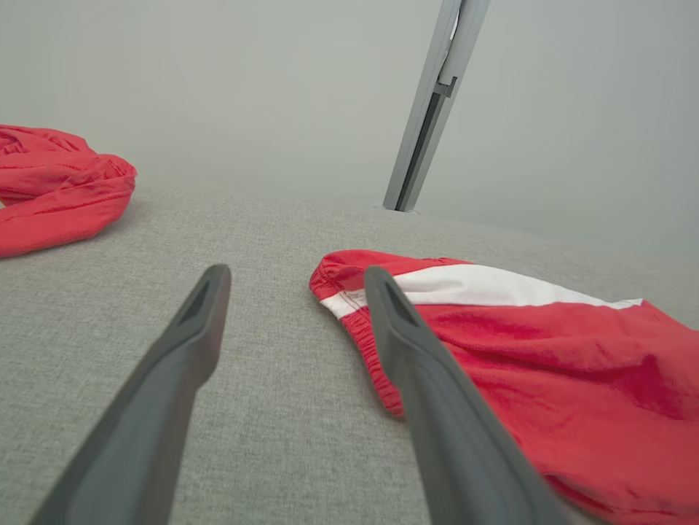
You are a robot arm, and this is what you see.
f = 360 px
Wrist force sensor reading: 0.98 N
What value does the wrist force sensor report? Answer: The wrist force sensor reports 0.98 N.
which one closer to camera, the spot at [508, 286] or the spot at [574, 148]? Answer: spot at [508, 286]
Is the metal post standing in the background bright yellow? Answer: No, it is grey.
The garment at [572, 364] vs the spot at [165, 226]: is the first one farther from the camera? (yes/no) Answer: no
How far apart, point to point, are the garment at [572, 364] and the spot at [427, 83], in inches? Round it. Answer: 22
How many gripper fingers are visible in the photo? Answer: Two.
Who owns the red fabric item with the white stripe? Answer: The photo cannot show this.
Estimate the distance from the camera to the spot at [441, 288]. Report lengths in inches. Round it. Answer: 9
